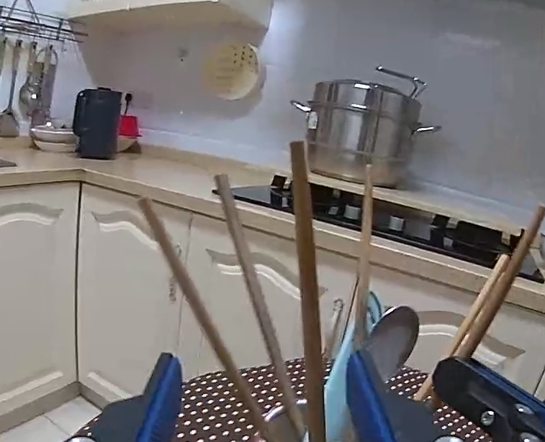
Along the depth axis, the spot at pixel (202, 164) lies beyond the spot at pixel (465, 21) by 0.3 m.
Along the depth axis, the spot at pixel (137, 77) lies beyond the spot at pixel (255, 243) by 0.8 m.
Along the depth axis, the spot at pixel (127, 88) lies beyond the spot at pixel (150, 349) by 0.6 m.
The camera is separated from the spot at pixel (96, 68) by 1.6 m.
The actual distance between the spot at pixel (150, 349) and the spot at pixel (137, 77) is close to 1.1 m.
A string stretched from the spot at pixel (202, 164) to the spot at pixel (96, 68) would measure 0.7 m.
